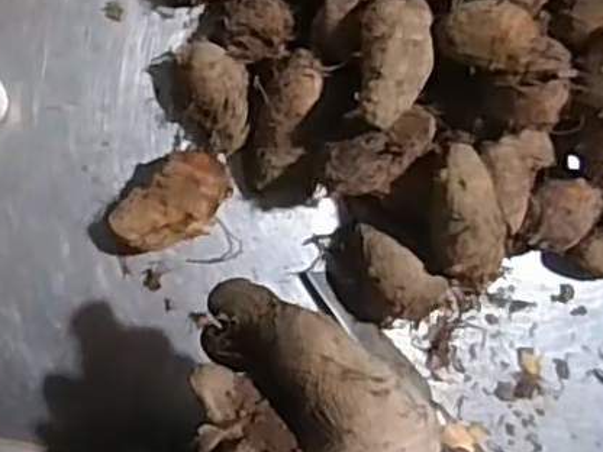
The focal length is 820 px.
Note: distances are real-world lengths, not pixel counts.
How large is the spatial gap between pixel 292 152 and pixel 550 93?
0.443 ft

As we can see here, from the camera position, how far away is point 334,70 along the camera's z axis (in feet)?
1.46

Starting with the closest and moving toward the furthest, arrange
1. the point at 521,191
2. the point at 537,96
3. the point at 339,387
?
the point at 339,387, the point at 537,96, the point at 521,191

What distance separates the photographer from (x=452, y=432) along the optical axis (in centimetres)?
51.5

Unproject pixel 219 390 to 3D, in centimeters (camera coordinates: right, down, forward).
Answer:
(-3.7, 7.4, 36.3)

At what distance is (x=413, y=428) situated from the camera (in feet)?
1.14

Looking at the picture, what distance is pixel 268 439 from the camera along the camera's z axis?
345 mm

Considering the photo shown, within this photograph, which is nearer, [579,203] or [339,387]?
[339,387]

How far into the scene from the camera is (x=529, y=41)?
0.41 m

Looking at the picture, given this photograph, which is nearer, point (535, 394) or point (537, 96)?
point (537, 96)

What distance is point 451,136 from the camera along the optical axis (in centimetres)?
47.9

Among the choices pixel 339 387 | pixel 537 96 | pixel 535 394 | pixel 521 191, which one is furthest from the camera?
pixel 535 394

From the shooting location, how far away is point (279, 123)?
18.08 inches

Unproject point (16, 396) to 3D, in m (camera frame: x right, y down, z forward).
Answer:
(-0.172, 0.102, 0.473)

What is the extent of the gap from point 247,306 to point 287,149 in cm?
12.8

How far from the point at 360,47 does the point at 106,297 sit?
20.4 centimetres

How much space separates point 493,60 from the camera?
419 millimetres

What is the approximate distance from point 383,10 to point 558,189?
0.17m

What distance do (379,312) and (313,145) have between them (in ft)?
0.37

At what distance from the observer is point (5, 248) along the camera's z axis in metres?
0.47

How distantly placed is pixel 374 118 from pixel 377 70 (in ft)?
0.08

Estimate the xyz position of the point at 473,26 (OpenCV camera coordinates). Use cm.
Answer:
(7.9, -9.4, 41.5)

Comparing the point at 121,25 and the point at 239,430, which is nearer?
the point at 239,430
